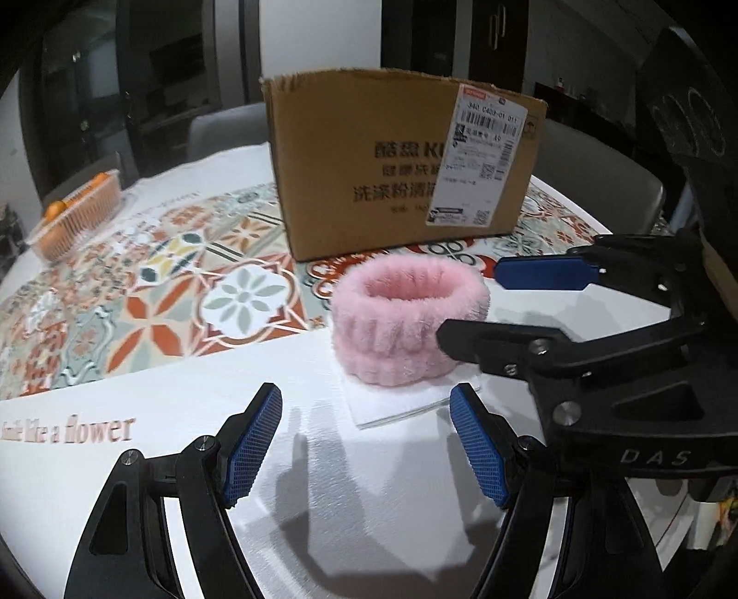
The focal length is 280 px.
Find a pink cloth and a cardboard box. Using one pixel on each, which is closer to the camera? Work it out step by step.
Pink cloth: pixel (390, 304), depth ≈ 12.5 cm
Cardboard box: pixel (342, 127), depth ≈ 15.3 cm
Depths: 12.5 < 15.3
Closer: pink cloth
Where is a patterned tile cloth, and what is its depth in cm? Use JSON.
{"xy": [190, 277], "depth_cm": 22.1}
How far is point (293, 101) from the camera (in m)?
0.131
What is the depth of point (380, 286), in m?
0.143
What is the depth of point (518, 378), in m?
0.080
